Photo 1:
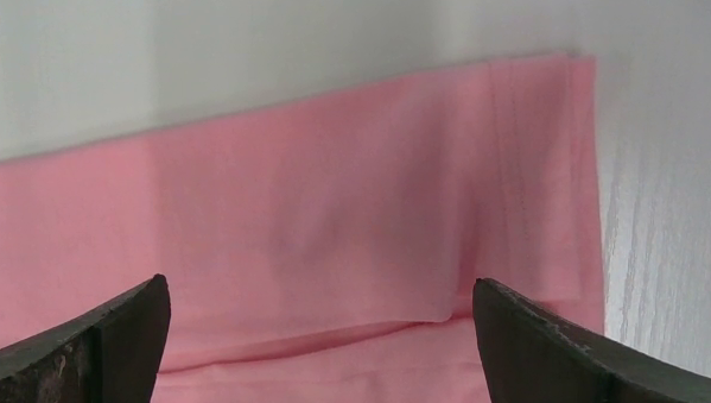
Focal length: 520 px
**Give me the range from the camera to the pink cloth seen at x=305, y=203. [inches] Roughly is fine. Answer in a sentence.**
The pink cloth seen at x=305, y=203 has a depth from the camera of 8 inches.

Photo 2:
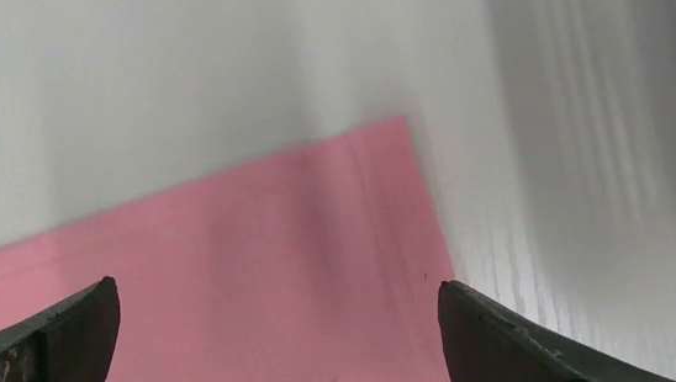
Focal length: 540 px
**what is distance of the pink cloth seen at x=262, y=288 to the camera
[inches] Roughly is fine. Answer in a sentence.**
The range from the camera to the pink cloth seen at x=262, y=288 is 8 inches.

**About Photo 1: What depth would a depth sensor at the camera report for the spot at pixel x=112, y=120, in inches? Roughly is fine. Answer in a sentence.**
The scene depth at the spot at pixel x=112, y=120 is 9 inches.

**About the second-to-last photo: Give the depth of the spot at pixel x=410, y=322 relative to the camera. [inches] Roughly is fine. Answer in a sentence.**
The spot at pixel x=410, y=322 lies at roughly 8 inches from the camera.

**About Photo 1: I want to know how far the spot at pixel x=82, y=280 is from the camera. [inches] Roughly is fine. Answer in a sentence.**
The estimated depth of the spot at pixel x=82, y=280 from the camera is 9 inches.

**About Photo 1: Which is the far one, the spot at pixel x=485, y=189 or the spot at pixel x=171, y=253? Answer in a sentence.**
Of the spot at pixel x=485, y=189 and the spot at pixel x=171, y=253, the one with the larger depth is the spot at pixel x=171, y=253.

